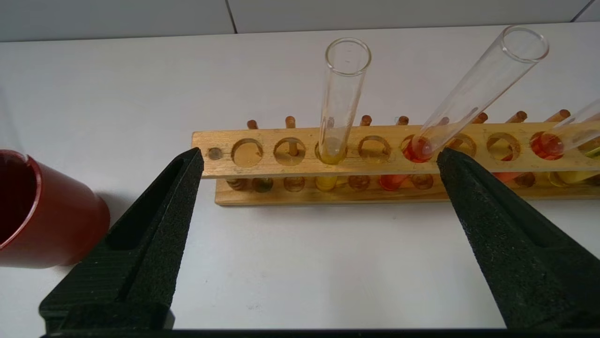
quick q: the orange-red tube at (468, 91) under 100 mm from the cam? No.
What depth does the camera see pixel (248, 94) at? Estimated at 344 mm.
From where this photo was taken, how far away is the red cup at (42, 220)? I'd say 210 mm.
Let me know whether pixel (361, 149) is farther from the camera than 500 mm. No.
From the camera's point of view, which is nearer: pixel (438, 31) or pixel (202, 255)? Pixel (202, 255) is closer to the camera.
